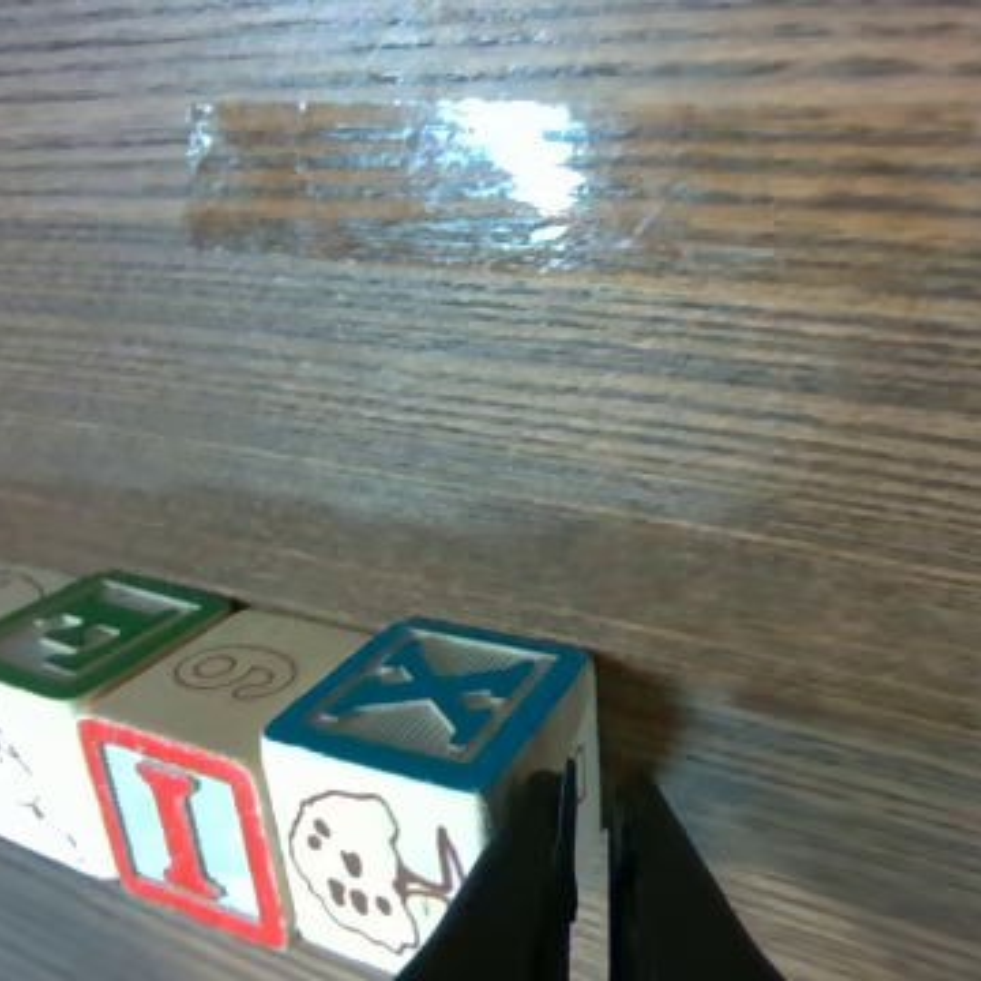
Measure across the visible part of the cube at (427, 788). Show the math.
Real span ~ 3.8 cm
Opposite edges: (277, 821), (594, 753)
Span in the image = sqrt((594 - 277)**2 + (821 - 753)**2) = 324 px
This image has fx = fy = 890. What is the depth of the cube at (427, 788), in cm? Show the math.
Depth = focal length * real span / span in the image = 890 * 3.8 / 324 = 10.4 cm
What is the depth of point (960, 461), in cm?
8.7
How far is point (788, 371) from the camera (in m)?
0.091
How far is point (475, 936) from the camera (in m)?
0.060
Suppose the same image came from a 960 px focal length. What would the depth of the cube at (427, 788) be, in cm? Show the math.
Depth = focal length * real span / span in the image = 960 * 3.8 / 324 = 11.3 cm
